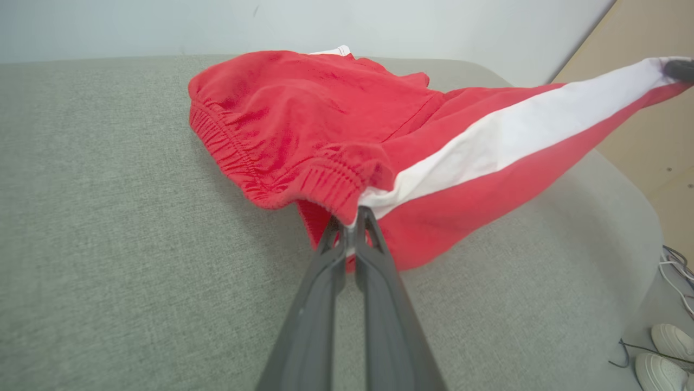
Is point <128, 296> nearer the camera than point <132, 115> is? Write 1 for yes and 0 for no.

1

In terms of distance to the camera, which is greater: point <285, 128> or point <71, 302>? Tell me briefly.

point <285, 128>

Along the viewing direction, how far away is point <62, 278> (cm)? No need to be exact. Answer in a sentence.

I'd estimate 13 centimeters.

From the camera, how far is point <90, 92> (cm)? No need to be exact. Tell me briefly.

21 centimeters or so.

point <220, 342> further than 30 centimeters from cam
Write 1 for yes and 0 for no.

0

